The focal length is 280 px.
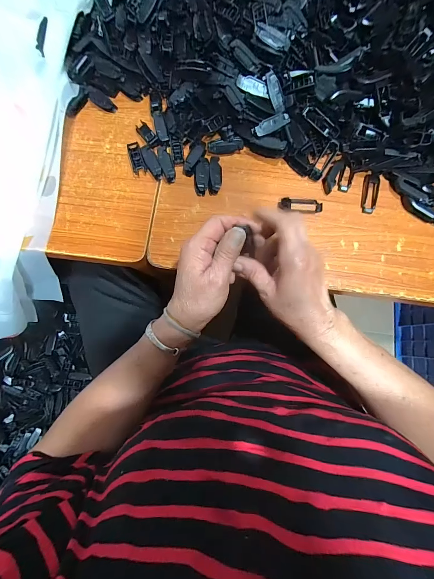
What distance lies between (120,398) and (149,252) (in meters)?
0.187

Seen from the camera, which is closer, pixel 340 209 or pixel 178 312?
pixel 178 312

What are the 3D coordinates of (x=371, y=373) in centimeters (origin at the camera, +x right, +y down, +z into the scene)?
(15.7, 8.5, 28.2)

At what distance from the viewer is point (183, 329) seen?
11.37 inches

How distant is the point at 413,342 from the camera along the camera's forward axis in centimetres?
83.7

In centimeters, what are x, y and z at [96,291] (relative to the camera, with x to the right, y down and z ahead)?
(-22.3, 0.4, 51.2)

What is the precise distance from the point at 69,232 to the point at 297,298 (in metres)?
0.320

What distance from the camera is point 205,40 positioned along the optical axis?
14.39 inches

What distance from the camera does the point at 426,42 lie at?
1.203ft

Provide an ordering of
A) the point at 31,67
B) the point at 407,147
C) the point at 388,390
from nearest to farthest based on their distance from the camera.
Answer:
the point at 388,390 → the point at 407,147 → the point at 31,67

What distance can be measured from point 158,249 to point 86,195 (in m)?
0.135

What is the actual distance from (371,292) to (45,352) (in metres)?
0.682

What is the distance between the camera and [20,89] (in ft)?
1.306

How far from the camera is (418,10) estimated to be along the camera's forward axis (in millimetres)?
378

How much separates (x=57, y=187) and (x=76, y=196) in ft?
0.103

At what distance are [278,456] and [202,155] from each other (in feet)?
1.200

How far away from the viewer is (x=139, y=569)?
201 mm

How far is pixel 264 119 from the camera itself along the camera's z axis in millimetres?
370

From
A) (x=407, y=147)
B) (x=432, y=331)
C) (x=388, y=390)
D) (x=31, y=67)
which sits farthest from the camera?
(x=432, y=331)

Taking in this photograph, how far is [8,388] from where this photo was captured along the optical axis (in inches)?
25.86

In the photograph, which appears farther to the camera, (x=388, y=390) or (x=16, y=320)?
(x=16, y=320)

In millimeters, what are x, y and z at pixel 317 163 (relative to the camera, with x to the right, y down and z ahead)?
(142, -178, 392)

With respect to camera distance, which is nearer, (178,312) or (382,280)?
(178,312)
